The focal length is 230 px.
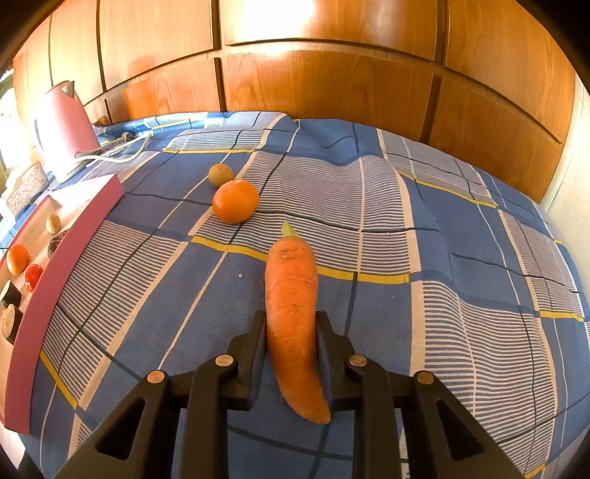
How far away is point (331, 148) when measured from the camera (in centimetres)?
26.6

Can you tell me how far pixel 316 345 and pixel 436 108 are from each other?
1.385 feet

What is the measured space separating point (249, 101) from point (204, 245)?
34.2 centimetres

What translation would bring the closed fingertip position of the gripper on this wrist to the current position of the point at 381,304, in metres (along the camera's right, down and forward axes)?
(0.056, -0.007, 0.002)

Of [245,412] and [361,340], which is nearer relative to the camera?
[245,412]

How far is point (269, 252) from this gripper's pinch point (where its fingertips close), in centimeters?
4.2

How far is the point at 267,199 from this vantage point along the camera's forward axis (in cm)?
20.2

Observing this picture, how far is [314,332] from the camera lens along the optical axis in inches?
4.11

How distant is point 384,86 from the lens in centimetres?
27.5

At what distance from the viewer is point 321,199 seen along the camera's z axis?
0.202 meters

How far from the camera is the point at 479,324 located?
0.115 meters

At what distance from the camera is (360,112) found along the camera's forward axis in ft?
1.061

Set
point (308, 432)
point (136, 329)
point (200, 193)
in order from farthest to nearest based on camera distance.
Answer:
point (200, 193), point (136, 329), point (308, 432)

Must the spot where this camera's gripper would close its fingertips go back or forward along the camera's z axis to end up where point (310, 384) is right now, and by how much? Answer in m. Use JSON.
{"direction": "back", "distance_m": 0.039}

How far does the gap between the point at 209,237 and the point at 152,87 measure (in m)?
0.470

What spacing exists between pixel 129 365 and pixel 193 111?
1.576 feet

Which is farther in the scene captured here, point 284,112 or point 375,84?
point 284,112

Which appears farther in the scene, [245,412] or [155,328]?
[155,328]

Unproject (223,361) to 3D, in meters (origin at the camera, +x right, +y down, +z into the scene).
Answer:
(-0.024, 0.038, 0.074)

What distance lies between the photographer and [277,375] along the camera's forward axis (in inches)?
3.77

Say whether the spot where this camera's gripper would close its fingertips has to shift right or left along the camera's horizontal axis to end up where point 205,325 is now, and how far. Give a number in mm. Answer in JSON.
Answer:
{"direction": "left", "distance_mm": 51}

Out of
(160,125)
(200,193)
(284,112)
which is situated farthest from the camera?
(160,125)

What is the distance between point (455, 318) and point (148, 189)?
32.4 cm

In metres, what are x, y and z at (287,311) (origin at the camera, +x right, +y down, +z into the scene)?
(-0.001, 0.026, 0.106)

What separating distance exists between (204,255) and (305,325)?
0.096 m

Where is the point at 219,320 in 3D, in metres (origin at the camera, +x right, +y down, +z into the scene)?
(-0.041, 0.037, 0.125)

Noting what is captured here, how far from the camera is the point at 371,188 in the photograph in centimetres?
20.8
